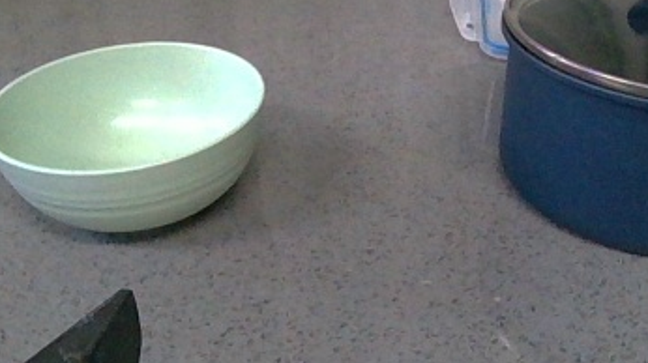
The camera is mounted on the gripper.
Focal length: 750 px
tool tip to the green bowl at (128, 135): 36 centimeters
